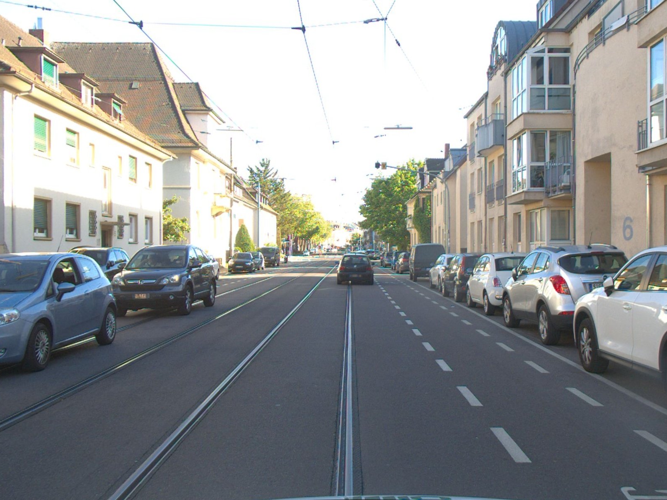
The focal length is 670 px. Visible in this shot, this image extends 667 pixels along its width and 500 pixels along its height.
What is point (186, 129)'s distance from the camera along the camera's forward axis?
50112 millimetres

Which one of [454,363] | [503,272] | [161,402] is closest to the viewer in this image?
[161,402]

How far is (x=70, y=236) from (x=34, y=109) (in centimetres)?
555

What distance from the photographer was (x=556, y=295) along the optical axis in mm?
11174

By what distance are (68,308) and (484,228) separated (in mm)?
28225

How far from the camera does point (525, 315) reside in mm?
13277

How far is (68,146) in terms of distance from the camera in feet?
91.3

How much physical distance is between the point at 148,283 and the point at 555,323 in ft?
29.9

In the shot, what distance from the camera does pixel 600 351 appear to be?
8.77 m

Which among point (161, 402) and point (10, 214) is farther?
point (10, 214)

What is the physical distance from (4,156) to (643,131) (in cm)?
1942

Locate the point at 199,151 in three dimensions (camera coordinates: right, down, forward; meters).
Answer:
(-9.43, -6.66, 47.81)

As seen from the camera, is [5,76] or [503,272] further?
[5,76]

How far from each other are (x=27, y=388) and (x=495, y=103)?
29155 millimetres

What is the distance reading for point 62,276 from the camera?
10343mm

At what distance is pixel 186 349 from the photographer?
34.1 feet

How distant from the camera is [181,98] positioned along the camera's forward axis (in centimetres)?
5373

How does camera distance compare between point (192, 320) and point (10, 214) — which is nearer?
point (192, 320)

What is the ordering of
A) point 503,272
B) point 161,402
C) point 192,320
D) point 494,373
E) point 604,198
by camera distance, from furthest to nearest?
point 604,198 → point 503,272 → point 192,320 → point 494,373 → point 161,402

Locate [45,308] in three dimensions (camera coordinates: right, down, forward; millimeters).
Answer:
(-3695, 720, 8815)

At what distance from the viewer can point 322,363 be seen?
924 centimetres

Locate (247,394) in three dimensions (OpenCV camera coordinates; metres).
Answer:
(-0.92, 1.48, 7.27)

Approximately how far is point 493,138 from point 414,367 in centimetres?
2300
